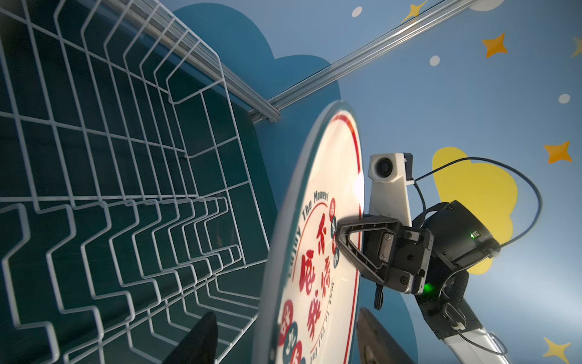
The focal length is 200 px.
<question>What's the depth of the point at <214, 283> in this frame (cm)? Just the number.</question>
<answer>38.1</answer>
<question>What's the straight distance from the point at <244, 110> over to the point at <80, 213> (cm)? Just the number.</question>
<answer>54.4</answer>
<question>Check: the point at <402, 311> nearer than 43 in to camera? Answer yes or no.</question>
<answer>Yes</answer>
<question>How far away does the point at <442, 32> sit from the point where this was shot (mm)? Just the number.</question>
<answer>585</answer>
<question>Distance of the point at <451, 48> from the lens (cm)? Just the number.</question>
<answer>58.0</answer>
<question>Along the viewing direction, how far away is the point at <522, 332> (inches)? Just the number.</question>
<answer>21.8</answer>
